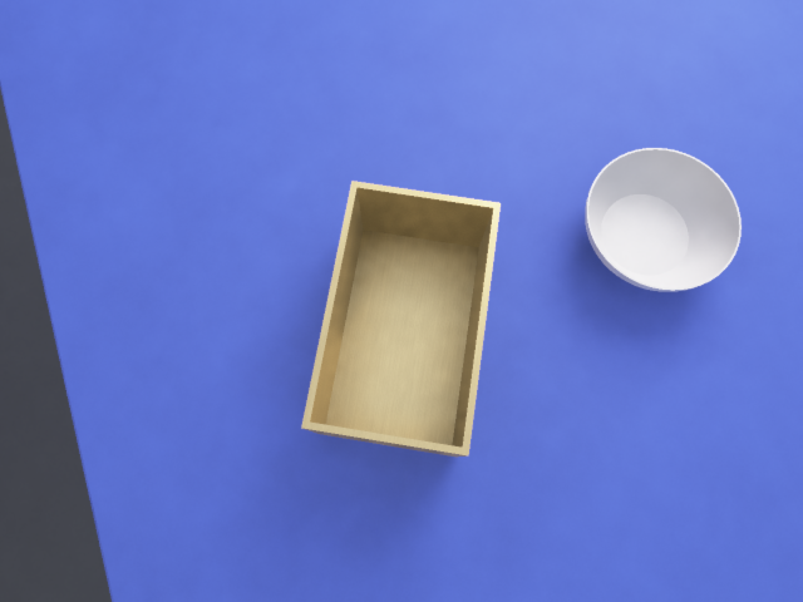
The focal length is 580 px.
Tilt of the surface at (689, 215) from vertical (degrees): 49
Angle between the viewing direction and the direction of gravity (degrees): 15
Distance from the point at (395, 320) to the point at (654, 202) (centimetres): 18.1
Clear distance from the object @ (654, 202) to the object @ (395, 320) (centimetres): 5.6
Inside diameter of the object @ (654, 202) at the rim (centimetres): 8.7
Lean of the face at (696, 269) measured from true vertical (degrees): 39
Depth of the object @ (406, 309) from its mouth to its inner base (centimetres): 5.8
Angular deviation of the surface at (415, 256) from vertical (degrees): 90
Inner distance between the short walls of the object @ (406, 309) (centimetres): 12.4
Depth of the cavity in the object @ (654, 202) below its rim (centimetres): 2.7
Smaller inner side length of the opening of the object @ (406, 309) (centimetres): 7.3
